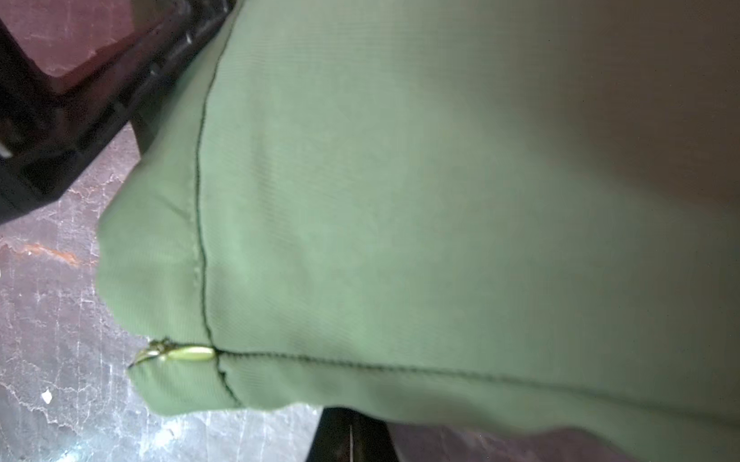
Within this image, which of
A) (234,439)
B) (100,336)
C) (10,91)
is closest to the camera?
(10,91)

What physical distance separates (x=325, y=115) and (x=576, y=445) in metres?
0.101

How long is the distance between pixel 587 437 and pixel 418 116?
86 millimetres

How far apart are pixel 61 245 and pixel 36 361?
0.067 meters

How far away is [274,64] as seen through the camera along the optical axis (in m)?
0.075

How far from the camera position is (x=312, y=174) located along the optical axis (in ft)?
0.233

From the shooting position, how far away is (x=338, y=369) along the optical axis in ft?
0.264

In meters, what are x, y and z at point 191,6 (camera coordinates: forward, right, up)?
(0.081, -0.052, 0.061)

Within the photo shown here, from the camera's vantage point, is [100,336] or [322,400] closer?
[322,400]

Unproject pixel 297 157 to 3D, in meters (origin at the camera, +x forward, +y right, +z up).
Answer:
(0.072, -0.018, 0.017)

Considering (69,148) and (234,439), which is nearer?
(69,148)

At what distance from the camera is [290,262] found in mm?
75

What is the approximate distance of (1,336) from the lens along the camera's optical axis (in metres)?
0.172

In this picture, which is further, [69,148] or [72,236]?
[72,236]

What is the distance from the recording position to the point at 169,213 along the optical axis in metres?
0.081

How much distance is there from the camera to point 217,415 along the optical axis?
0.399 feet

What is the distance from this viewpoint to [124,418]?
140 millimetres

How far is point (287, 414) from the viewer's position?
11.2 cm

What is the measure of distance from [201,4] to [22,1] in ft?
0.570

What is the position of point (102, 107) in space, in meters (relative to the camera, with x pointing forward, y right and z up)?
(0.076, -0.074, 0.032)

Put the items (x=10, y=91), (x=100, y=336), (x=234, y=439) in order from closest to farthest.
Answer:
(x=10, y=91), (x=234, y=439), (x=100, y=336)

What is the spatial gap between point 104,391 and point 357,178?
170mm
